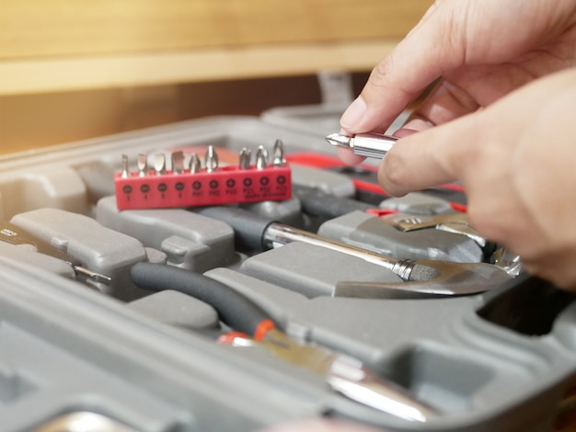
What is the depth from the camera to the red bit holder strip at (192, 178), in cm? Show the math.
Edge pixels: (115, 184), (290, 169)
Real span across the view ≈ 13.9 cm
Span in pixels = √((290 - 115)² + (184 - 169)²) = 176 px
Focal length ≈ 760 px
Depth = focal length · real span / span in pixels = 760 · 13.9 / 176 = 60.0 cm
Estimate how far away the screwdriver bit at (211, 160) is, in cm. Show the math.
Edge pixels: (210, 145), (211, 171)
Real span across the view ≈ 2.2 cm
Span in pixels = √((211 - 210)² + (171 - 145)²) = 26 px
Depth = focal length · real span / span in pixels = 760 · 2.2 / 26 = 64.3 cm
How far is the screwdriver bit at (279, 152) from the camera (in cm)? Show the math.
Edge pixels: (278, 139), (278, 165)
Real span across the view ≈ 2.2 cm
Span in pixels = 165 - 139 = 26 px
Depth = focal length · real span / span in pixels = 760 · 2.2 / 26 = 64.3 cm
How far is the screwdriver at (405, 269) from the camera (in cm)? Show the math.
Edge pixels: (195, 210), (509, 279)
Real span across the view ≈ 21.4 cm
Span in pixels = √((509 - 195)² + (279 - 210)²) = 321 px
Depth = focal length · real span / span in pixels = 760 · 21.4 / 321 = 50.7 cm
